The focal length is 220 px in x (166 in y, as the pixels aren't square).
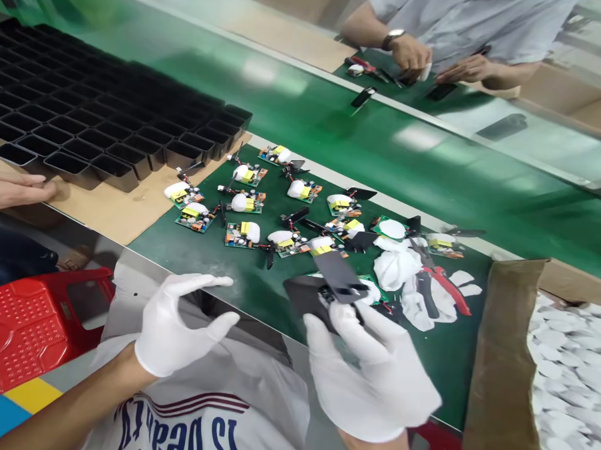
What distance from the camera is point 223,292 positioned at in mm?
301

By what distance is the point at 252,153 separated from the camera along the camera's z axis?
42.8cm

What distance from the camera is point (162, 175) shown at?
0.319 meters

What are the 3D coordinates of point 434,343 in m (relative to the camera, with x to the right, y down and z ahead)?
(0.175, 0.226, 0.421)

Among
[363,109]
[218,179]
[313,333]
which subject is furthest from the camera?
[363,109]

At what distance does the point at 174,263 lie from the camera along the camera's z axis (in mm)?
276

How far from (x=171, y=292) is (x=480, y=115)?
3.928ft

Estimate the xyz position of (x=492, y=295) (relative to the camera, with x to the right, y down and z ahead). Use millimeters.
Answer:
(287, 151, 507)

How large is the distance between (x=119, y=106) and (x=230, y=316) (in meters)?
0.442

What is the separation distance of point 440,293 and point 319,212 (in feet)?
0.841

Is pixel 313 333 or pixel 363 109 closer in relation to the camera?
pixel 313 333

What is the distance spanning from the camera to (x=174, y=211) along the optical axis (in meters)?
0.304

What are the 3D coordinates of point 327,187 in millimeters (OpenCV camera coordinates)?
(45, -97, 474)

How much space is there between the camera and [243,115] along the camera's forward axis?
38.5 centimetres

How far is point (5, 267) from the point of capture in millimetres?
311

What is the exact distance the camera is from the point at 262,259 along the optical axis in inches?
13.70

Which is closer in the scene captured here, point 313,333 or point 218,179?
point 313,333

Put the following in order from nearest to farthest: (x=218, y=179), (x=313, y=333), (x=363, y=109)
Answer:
1. (x=313, y=333)
2. (x=218, y=179)
3. (x=363, y=109)

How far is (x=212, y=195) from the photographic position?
13.61 inches

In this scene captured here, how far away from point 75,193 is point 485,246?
75.9 centimetres

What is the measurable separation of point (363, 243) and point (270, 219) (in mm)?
150

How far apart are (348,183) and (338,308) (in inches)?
13.84
